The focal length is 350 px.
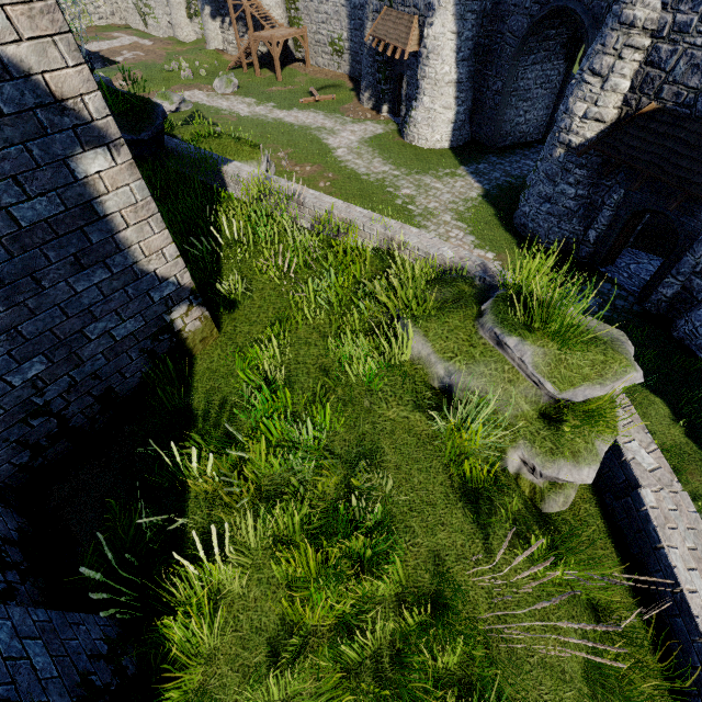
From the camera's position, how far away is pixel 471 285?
18.1 feet

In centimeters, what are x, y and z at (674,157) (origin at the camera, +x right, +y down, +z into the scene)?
(931, -558, 1012)

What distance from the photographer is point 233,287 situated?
236 inches

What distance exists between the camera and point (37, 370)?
12.1ft

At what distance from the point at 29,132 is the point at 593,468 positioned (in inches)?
250

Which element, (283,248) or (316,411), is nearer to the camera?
(316,411)

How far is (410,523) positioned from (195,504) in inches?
93.7

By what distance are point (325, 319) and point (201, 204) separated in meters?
5.10

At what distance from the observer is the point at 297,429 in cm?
447

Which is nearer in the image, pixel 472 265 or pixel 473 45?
pixel 472 265

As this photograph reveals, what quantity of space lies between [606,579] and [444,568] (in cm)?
139

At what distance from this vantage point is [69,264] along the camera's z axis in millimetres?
3453

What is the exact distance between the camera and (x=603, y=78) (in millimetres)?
11508

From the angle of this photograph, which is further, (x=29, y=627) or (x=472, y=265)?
(x=472, y=265)

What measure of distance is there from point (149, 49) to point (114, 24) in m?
15.5

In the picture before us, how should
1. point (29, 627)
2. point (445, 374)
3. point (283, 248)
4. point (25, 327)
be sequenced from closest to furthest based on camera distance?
point (29, 627)
point (25, 327)
point (445, 374)
point (283, 248)

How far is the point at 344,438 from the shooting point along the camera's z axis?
172 inches

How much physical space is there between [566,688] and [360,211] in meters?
8.03

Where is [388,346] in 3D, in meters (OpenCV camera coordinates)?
(0.55, -0.07, 5.14)

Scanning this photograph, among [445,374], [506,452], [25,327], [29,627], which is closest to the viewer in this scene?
[29,627]

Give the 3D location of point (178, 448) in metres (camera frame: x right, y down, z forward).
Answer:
(-2.00, 1.12, 4.05)

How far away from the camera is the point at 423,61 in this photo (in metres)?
19.8

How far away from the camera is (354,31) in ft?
95.8
